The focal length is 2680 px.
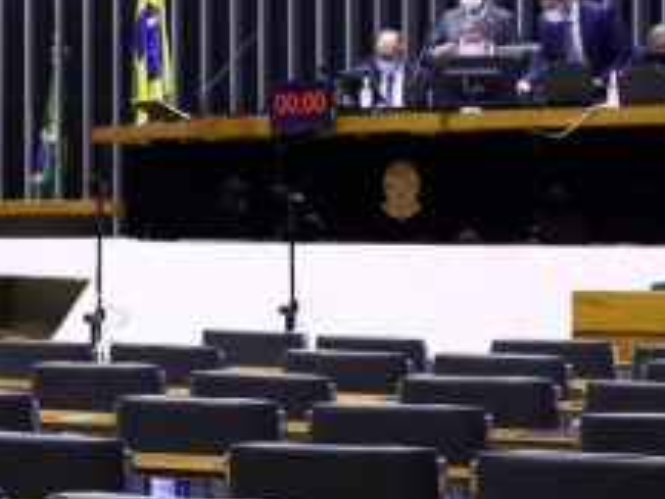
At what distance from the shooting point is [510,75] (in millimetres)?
12871

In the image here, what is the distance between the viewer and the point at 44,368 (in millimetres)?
8120

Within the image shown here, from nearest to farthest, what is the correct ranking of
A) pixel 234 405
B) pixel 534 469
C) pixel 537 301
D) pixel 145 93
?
pixel 534 469
pixel 234 405
pixel 537 301
pixel 145 93

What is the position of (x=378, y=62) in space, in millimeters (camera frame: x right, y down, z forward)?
(239, -974, 13994)

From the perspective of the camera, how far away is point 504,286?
40.2 feet

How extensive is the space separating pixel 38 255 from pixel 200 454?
303 inches

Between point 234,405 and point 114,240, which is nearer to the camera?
point 234,405

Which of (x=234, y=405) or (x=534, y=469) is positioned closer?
(x=534, y=469)

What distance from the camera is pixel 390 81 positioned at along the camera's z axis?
45.1ft

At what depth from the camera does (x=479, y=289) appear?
12300 mm

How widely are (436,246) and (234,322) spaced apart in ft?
3.49

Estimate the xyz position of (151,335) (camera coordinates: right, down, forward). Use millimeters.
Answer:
(-878, 417, 13017)

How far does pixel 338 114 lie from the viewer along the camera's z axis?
13.1m

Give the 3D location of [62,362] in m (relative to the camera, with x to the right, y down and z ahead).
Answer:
(-0.83, 0.35, 8.28)

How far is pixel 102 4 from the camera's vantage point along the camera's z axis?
19.3m

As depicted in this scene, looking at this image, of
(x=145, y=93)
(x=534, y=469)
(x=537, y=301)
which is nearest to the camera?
(x=534, y=469)

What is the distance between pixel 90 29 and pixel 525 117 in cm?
737

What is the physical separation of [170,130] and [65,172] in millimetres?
5726

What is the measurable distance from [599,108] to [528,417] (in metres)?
5.24

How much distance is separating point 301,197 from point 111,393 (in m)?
4.82

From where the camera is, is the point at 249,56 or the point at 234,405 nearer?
the point at 234,405

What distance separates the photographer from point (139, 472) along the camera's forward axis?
19.5 ft

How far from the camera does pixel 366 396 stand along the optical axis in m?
8.21
